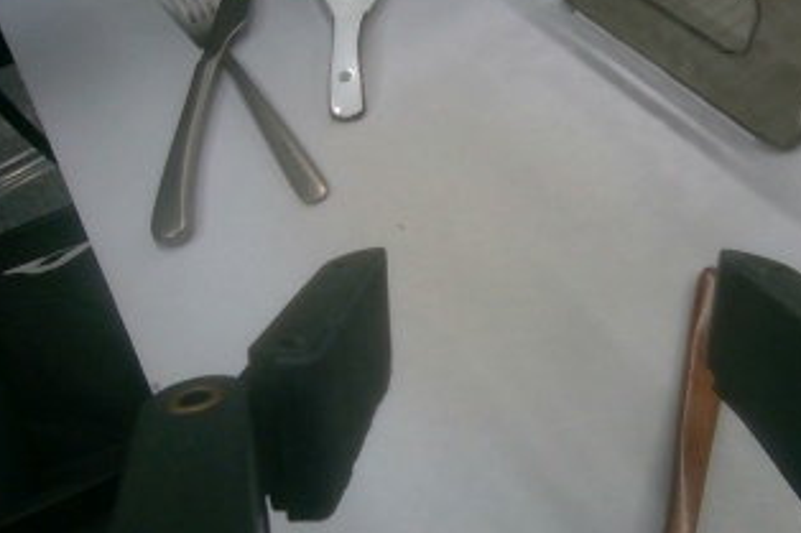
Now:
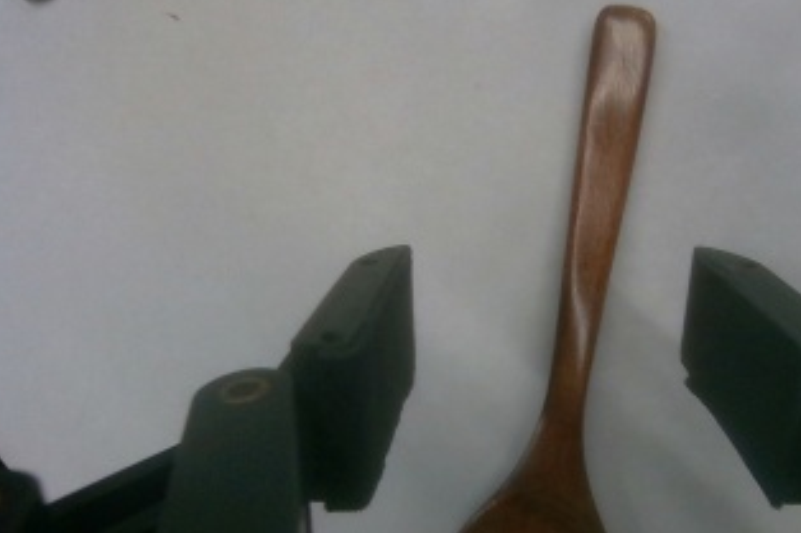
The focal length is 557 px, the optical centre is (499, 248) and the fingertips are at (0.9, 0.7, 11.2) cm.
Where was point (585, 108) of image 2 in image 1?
[691, 331]
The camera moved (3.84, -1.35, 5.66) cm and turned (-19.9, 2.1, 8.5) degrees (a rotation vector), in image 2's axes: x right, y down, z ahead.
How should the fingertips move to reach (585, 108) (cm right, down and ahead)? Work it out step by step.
Match in image 1: (691, 331)
Lens distortion: small
Without the rotation = (691, 331) rotated by (19.9, -2.1, -8.5) degrees = (667, 108)
Disparity in x = 667 − 585 = 82 px
Pixels from centre = 667 − 499 = 168 px
Depth = (focal length × move right − pixels from centre × move ahead) ÷ disparity = (557 × 3.84 − 168 × 5.66) ÷ 82 = (2138.88 − 950.88) ÷ 82 = 1188 ÷ 82 = 14.5 cm
Right of the camera = (x − centre x) × depth ÷ focal length = (585 − 499) × 14.5 ÷ 557 = 2.2 cm
Down from the camera = (y − centre y) × depth ÷ focal length = (108 − 248) × 14.5 ÷ 557 = -3.6 cm
Offset = (right, down, depth) − fingertips = (2.2, -3.6, 14.5) − (0.9, 0.7, 11.2) = (1.3, -4.3, 3.3) cm
Between the fingers? no
